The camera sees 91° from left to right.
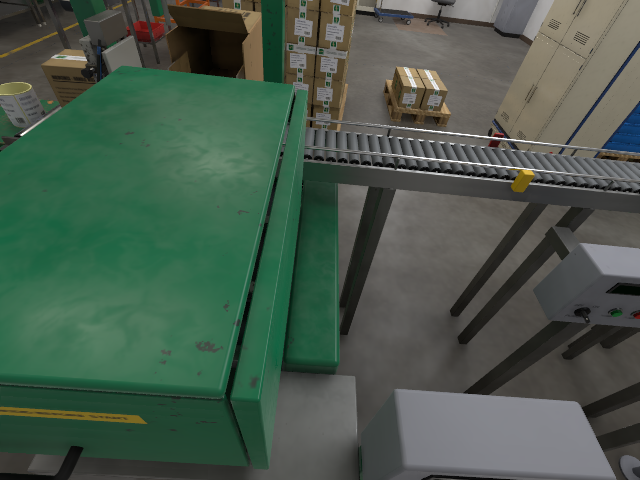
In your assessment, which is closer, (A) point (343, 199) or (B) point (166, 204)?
(B) point (166, 204)

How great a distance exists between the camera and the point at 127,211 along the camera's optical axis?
0.389m

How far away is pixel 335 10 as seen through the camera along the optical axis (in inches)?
84.31

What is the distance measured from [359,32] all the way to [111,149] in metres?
6.528

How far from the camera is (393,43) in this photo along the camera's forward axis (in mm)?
5479

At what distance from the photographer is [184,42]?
1.001 m

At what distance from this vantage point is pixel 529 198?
94.1cm

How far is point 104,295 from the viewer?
307mm

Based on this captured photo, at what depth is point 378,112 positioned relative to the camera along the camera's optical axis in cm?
346.9

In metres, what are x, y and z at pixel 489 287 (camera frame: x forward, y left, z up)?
(1.902, -1.023, -0.287)

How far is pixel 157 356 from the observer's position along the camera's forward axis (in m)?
0.272

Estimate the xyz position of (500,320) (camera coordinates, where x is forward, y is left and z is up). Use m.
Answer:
(1.747, -1.001, -0.446)

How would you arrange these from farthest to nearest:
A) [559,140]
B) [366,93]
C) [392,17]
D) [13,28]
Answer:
1. [392,17]
2. [13,28]
3. [366,93]
4. [559,140]

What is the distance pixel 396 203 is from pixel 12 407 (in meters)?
2.298

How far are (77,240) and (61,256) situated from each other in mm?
24

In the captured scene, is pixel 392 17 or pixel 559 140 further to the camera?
pixel 392 17

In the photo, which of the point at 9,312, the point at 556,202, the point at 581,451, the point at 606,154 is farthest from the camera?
the point at 606,154

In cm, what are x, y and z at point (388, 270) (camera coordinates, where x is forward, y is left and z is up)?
(191.8, -41.7, -18.6)

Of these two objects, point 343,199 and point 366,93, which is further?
point 366,93

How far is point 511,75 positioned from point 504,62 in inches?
26.51

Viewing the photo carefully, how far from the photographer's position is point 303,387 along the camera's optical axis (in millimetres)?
653

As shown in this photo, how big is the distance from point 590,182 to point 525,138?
2.120 meters

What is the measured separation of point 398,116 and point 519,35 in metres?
5.621
